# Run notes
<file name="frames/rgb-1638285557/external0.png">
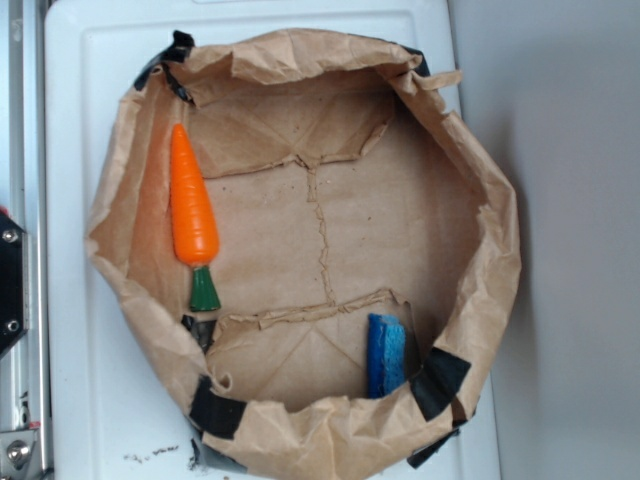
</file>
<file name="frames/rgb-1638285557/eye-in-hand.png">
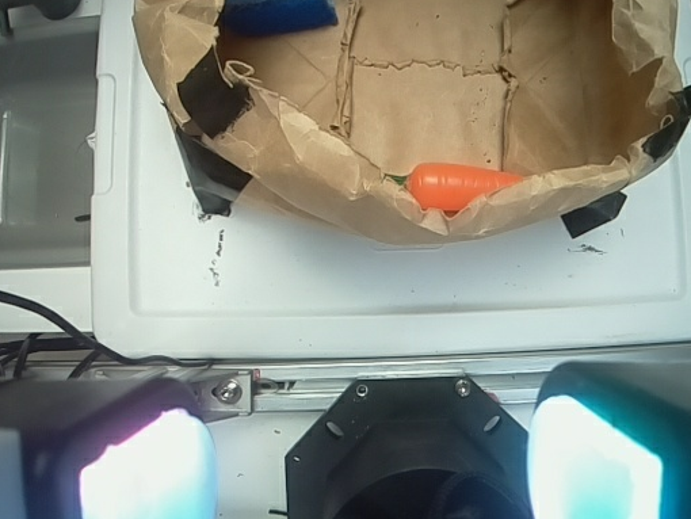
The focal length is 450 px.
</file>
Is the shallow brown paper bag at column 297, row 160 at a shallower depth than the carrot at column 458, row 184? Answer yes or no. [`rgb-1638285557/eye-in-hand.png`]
yes

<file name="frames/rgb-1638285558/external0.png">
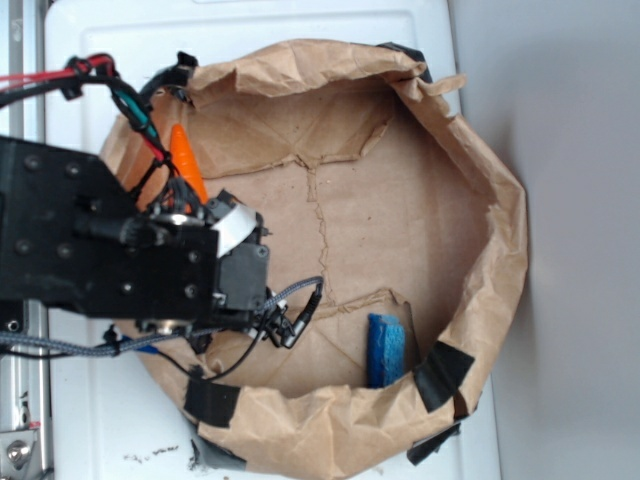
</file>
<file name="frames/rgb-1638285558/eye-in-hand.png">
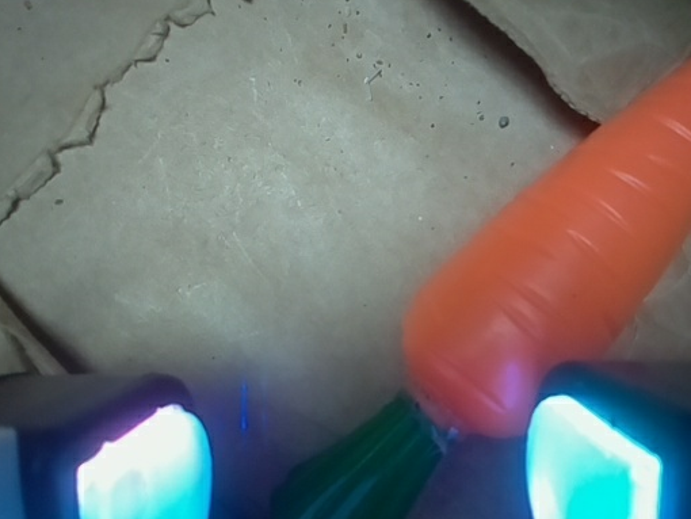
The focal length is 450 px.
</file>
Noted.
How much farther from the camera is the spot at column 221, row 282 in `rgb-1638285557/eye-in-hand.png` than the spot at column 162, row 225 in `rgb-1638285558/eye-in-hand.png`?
0.200 metres

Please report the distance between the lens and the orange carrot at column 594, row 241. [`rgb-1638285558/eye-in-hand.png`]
0.068 metres

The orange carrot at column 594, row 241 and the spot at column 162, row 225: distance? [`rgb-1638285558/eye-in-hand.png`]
0.076 metres

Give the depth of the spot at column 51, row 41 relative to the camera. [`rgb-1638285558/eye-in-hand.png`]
0.086 metres

